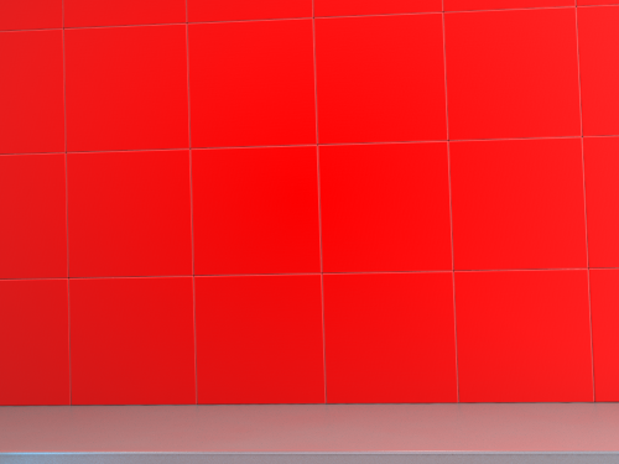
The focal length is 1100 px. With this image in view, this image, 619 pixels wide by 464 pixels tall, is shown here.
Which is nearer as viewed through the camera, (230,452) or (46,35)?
(230,452)

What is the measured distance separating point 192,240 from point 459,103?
116 cm

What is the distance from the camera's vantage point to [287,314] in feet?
14.2

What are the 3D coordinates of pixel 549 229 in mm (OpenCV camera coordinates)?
(901, -15, 4313)

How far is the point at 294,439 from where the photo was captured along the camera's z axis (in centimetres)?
371

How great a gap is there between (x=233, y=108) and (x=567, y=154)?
50.6 inches

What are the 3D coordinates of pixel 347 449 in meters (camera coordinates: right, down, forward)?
(0.11, 0.68, 3.55)

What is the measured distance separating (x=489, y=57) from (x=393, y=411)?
139 cm

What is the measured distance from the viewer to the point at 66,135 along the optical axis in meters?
4.29

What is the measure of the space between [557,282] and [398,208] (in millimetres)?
655

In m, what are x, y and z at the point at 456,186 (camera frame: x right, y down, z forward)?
(0.56, -0.18, 4.30)

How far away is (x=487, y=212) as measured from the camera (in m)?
4.31

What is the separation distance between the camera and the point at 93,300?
4310 mm

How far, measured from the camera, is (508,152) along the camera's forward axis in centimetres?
430

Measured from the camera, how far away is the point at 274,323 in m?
4.32

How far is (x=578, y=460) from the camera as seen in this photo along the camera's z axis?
3.53m

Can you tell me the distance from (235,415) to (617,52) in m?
1.99

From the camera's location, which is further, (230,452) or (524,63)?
(524,63)

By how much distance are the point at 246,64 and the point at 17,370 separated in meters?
1.51

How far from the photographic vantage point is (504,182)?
4308 mm

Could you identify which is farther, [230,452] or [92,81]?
[92,81]
